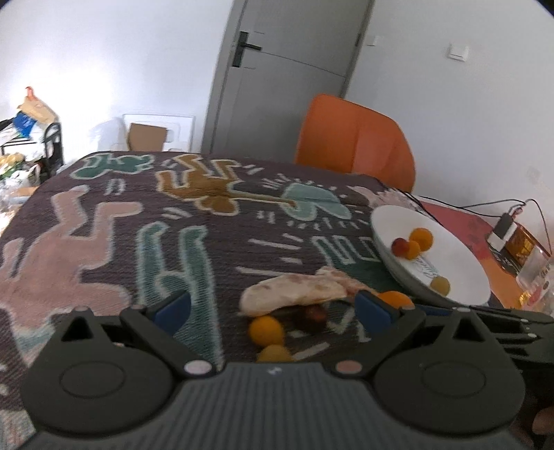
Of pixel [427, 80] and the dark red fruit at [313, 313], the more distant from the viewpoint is pixel [427, 80].
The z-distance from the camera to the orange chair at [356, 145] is 80 cm.
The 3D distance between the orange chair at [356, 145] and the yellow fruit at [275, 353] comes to 79 cm.
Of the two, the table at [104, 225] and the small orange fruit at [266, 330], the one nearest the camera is the small orange fruit.
